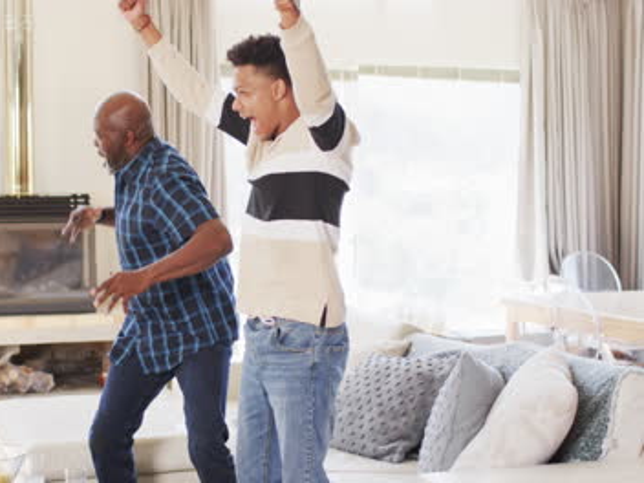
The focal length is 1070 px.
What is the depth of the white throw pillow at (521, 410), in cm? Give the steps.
Edge pixels: (556, 349), (477, 469)
True span ≈ 32.5 cm
Span in pixels = √((556 − 477)² + (469 − 349)²) = 144 px
Distance from the camera = focal length × true span ÷ span in pixels = 1070 × 32.5 ÷ 144 = 241.5 cm
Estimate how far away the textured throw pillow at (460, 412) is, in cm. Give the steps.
Edge pixels: (484, 361), (425, 472)
True span ≈ 31.3 cm
Span in pixels = √((484 − 425)² + (472 − 361)²) = 126 px
Distance from the camera = focal length × true span ÷ span in pixels = 1070 × 31.3 ÷ 126 = 265.8 cm
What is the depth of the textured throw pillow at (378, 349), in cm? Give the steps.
Edge pixels: (347, 360), (411, 342)
True span ≈ 20.9 cm
Span in pixels = √((411 − 347)² + (360 − 342)²) = 66 px
Distance from the camera = focal length × true span ÷ span in pixels = 1070 × 20.9 ÷ 66 = 338.8 cm
